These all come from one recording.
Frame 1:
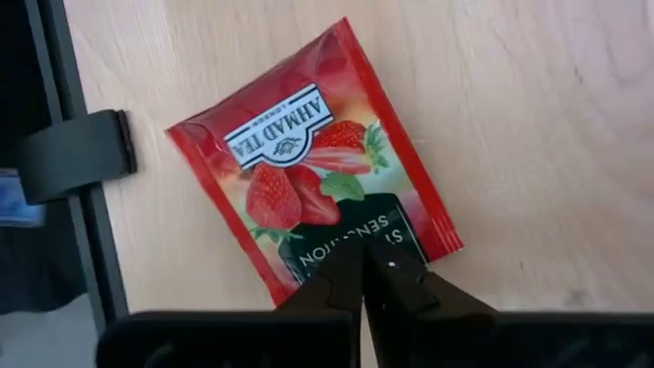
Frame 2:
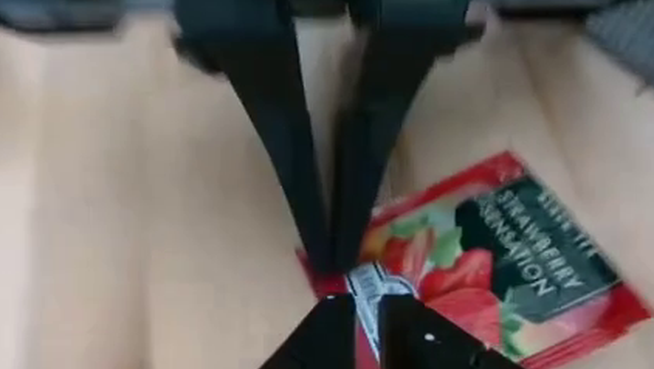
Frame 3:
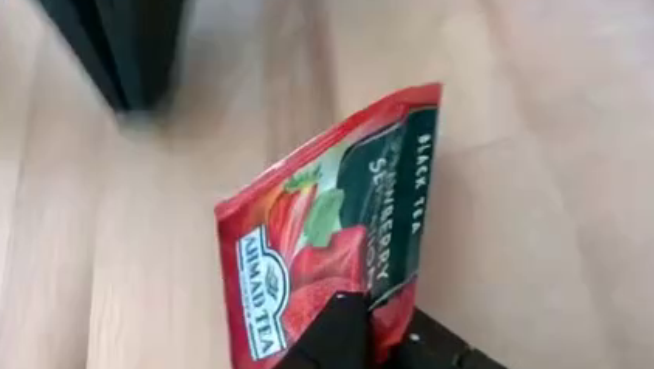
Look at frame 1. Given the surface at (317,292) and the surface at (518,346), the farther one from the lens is the surface at (317,292).
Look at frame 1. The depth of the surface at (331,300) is 6.3 centimetres.
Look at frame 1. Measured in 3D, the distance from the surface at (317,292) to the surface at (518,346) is 3.8 centimetres.
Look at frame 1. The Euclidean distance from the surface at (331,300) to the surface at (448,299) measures 2.2 centimetres.
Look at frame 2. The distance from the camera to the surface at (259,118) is 15.2 centimetres.
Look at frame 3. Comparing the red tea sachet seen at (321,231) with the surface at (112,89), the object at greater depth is the surface at (112,89).
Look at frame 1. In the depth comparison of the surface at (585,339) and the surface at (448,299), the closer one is the surface at (585,339).
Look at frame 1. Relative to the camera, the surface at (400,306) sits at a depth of 6.7 centimetres.
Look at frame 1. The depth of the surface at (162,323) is 3.6 centimetres.
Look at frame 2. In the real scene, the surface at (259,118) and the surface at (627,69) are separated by 11.7 centimetres, point to point.
